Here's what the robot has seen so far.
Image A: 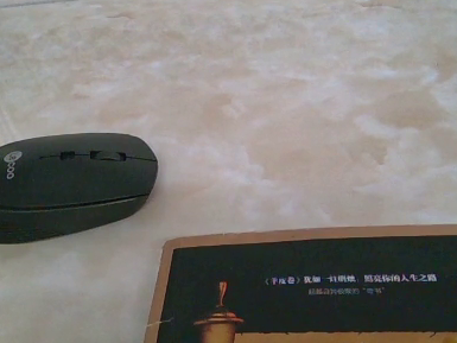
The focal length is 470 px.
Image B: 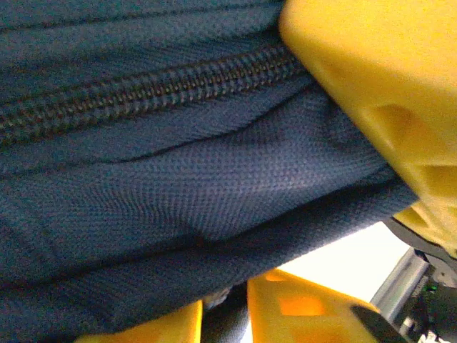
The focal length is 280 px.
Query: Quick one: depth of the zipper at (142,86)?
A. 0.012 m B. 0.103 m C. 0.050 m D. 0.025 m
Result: C.
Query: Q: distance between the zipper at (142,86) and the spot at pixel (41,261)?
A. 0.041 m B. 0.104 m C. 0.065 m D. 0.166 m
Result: A.
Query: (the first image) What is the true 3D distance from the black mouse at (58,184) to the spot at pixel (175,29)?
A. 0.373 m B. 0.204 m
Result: B.
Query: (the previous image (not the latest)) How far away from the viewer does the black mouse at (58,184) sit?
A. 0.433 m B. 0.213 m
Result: B.
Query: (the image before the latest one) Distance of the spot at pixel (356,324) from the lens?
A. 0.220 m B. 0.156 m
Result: B.
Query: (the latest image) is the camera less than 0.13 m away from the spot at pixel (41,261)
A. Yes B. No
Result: A.
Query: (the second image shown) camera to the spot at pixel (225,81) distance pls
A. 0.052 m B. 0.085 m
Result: A.
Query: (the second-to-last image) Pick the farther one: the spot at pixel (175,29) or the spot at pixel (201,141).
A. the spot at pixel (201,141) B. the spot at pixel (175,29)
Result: B.
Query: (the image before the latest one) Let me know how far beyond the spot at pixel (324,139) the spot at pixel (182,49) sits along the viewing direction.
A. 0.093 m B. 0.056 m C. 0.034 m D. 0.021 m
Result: A.
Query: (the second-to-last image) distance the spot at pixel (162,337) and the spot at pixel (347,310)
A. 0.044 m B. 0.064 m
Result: B.
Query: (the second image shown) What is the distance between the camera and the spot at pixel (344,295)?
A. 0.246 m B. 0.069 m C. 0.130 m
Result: B.
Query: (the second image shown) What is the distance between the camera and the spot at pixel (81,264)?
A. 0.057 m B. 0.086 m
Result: A.
